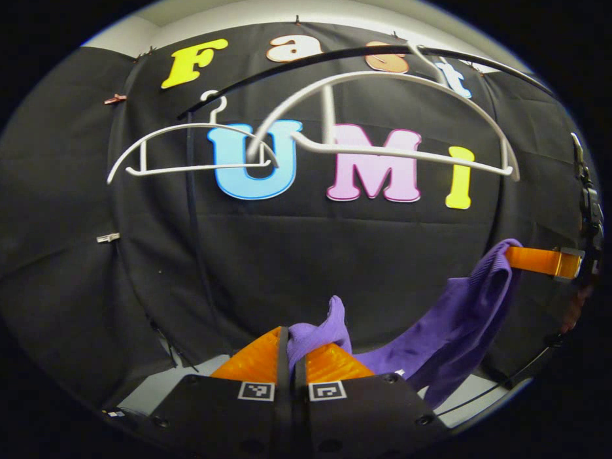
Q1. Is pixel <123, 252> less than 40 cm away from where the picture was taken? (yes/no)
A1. no

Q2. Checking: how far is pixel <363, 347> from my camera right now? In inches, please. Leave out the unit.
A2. 37.2

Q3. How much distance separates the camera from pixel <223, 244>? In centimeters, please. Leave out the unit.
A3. 71.9

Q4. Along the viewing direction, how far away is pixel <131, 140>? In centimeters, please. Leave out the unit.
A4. 56.5

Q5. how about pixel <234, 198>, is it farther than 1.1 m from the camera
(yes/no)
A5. no

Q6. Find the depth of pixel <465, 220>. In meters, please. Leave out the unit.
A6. 0.738

